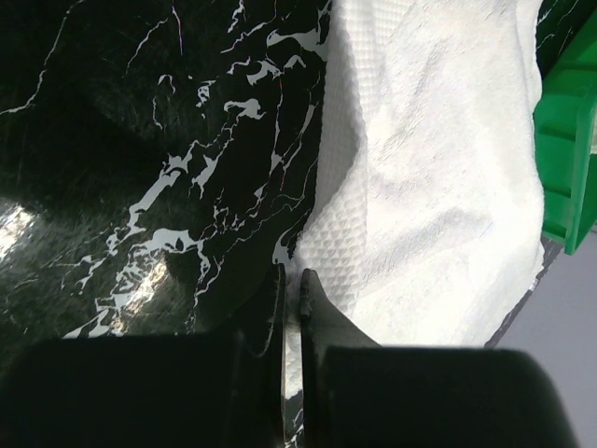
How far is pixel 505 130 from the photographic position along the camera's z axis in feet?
1.17

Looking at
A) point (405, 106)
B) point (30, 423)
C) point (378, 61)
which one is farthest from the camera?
point (405, 106)

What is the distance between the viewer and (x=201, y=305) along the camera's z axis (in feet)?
0.72

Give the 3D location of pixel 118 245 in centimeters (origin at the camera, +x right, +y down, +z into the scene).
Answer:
(-8.5, 0.9, 17.0)

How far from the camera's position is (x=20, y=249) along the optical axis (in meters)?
0.14

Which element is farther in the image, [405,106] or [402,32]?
[405,106]

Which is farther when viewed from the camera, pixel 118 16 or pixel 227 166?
pixel 227 166

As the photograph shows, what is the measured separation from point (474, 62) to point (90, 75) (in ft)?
0.88

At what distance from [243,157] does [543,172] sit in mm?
447

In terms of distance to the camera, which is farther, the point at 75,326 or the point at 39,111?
the point at 75,326

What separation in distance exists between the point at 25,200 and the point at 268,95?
0.381 feet

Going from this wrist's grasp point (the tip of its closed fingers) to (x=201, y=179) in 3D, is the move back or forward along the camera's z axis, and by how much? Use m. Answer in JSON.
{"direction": "forward", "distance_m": 0.033}

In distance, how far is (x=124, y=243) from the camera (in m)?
0.17

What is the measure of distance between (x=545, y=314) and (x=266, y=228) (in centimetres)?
89.1

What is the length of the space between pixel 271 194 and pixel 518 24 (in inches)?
10.18

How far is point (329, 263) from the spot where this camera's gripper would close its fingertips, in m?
0.01

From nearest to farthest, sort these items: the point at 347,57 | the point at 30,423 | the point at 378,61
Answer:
the point at 30,423 → the point at 347,57 → the point at 378,61

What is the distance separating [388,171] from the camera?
274 millimetres

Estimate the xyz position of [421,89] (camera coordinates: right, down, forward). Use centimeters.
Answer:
(8.6, -9.8, 25.7)

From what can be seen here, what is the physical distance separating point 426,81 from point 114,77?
206mm

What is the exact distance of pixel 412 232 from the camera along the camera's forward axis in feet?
1.10

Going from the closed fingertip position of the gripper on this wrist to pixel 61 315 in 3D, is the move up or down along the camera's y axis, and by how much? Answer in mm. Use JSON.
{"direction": "down", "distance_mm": 21}

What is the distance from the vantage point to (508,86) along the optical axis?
0.32 m

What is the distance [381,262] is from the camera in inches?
12.72

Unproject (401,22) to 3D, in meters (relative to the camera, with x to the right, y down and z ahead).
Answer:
(0.062, -0.124, 0.218)

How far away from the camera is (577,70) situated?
14.02 inches

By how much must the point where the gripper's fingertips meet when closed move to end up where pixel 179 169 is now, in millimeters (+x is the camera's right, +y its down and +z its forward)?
(-55, -47, 24)
